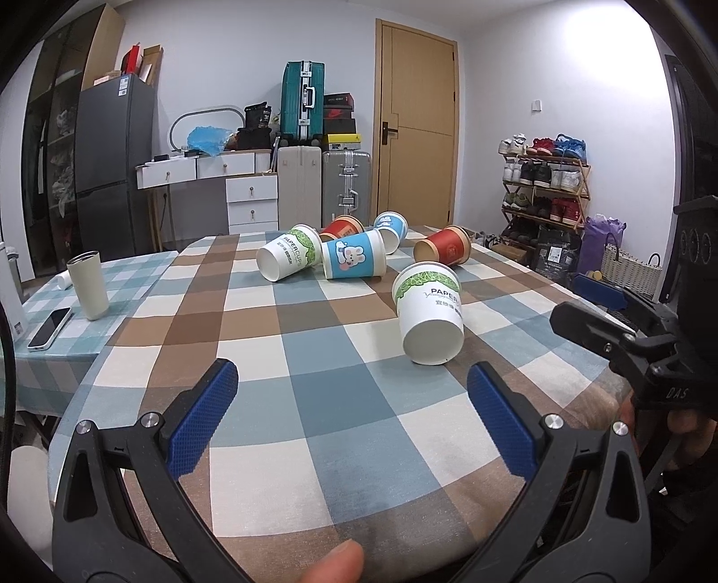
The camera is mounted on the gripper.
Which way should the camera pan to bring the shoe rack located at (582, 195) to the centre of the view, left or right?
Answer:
right
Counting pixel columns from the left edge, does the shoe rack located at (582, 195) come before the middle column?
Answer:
no
